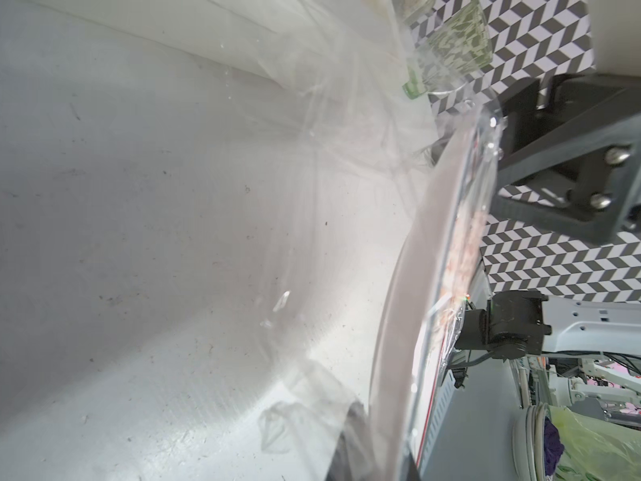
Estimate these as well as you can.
Check if pixel (199, 427) is closer to camera than pixel (308, 356).

yes

distance camera pixel (148, 225)

roughly 18.7 centimetres

In terms of distance from the camera, does pixel (563, 255) exceed pixel (383, 378)?

yes

How far away from the viewer does pixel (625, 441) sit?

roughly 55.1 centimetres

How far is pixel (590, 153) from me, looking through this camera?

roughly 11.5 centimetres

Estimate the true distance between pixel (590, 153) and pixel (563, 255).

roughly 64.8 centimetres

